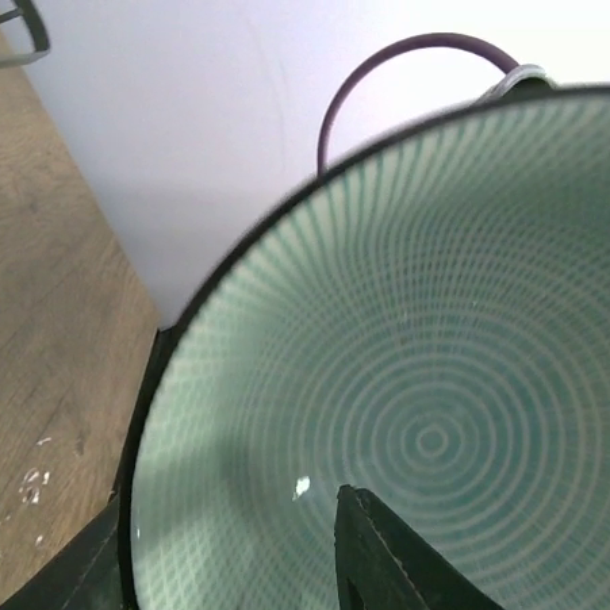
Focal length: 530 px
hand lined up w/ the woven plate located at (436,334) to within 2.3 cm?
=> no
The woven plate located at (436,334): still ahead of the fingertips after they advance 6 cm in the direction they face?
=> no
